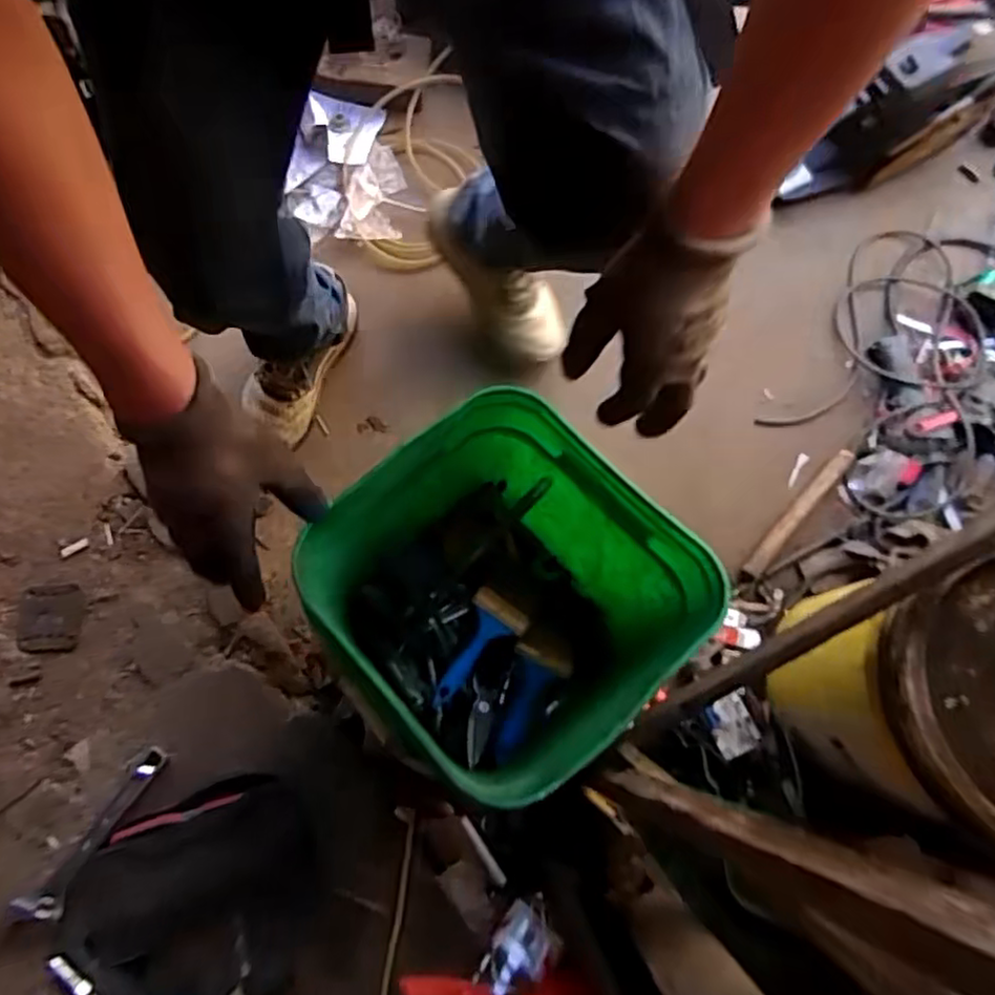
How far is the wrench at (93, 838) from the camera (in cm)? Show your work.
Opposite edges: (168, 756), (24, 921)
True size across the view ~ 25.4 cm
Apparent size = sqrt((168 - 24)**2 + (921 - 756)**2) = 219 px
Focal length ~ 690 px
Distance = focal length * true size / apparent size = 690 * 25.4 / 219 = 80.0 cm
